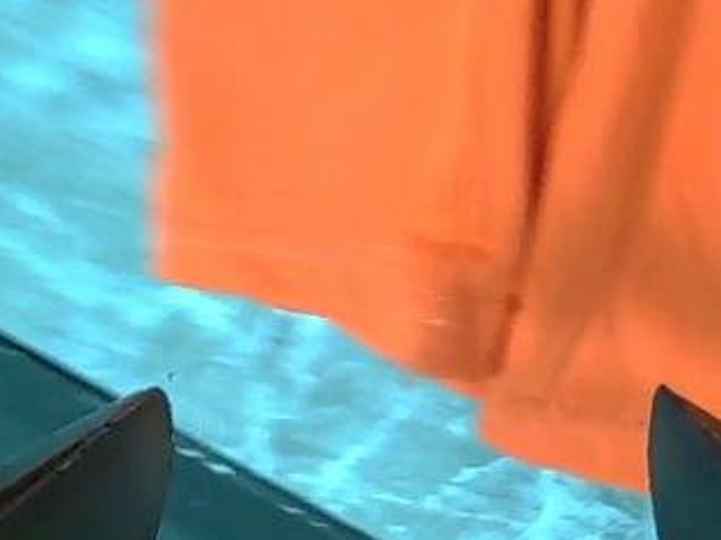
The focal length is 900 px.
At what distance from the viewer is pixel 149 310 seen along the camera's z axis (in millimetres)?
279

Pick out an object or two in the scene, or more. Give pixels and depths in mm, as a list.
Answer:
- hem (566, 438): 208 mm

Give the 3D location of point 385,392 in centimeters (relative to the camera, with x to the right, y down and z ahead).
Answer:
(0.7, 3.4, 24.6)

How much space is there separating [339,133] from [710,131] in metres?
0.082

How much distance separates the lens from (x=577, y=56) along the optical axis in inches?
6.83

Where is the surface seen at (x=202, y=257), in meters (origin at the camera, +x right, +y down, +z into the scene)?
(-0.041, -0.003, 0.242)

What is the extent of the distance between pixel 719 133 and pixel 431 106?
0.060m

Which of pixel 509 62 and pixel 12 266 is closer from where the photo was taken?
pixel 509 62

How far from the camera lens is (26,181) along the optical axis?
0.931 feet

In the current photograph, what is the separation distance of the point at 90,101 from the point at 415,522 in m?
0.150

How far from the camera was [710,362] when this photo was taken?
0.188 meters

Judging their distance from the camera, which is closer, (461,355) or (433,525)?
(461,355)

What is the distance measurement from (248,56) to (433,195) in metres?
0.057

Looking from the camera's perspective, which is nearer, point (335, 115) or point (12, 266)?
point (335, 115)

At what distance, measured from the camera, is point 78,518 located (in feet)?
0.375

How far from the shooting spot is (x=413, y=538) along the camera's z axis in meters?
0.261

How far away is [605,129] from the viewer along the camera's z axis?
0.175 m

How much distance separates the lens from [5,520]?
0.096 meters
